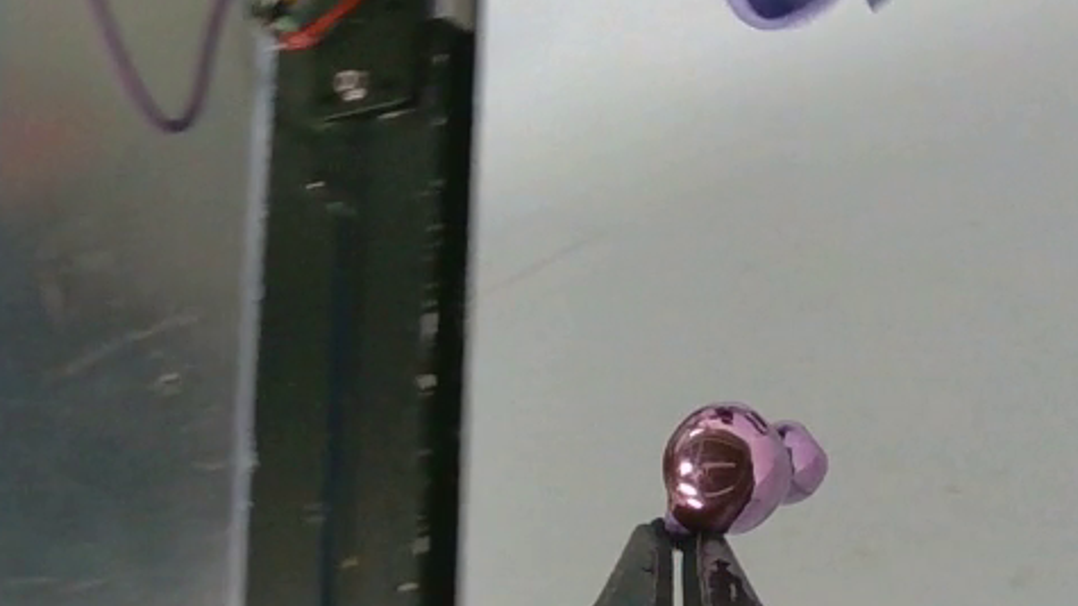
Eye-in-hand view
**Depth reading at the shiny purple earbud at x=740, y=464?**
133 mm

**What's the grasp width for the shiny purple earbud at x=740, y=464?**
17 mm

